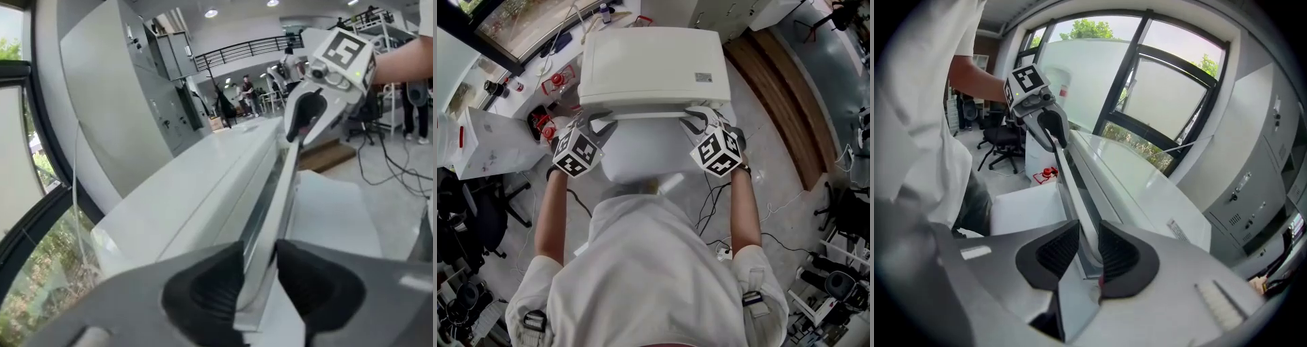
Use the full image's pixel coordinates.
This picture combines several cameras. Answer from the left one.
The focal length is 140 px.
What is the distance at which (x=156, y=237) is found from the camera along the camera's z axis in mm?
119

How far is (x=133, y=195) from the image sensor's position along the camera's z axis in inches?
9.78

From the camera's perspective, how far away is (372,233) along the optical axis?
188mm

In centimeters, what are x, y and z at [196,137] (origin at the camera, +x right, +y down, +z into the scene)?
(-17.4, -30.0, 119.7)

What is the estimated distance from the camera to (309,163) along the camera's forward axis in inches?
57.99

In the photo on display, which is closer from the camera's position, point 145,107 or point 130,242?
point 130,242

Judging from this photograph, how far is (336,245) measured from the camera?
22.7cm

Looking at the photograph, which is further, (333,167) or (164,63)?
(333,167)

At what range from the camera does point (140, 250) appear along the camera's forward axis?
114 millimetres

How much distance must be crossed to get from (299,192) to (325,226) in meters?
0.161

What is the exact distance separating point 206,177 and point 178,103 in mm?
1045

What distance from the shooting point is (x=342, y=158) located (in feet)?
4.179

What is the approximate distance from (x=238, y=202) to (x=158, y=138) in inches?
23.81

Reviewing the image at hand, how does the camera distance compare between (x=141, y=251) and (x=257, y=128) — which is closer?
(x=141, y=251)

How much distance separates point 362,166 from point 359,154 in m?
0.263

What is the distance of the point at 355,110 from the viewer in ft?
0.465

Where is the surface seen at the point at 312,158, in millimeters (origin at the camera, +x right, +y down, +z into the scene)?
(1191, -189, 1522)
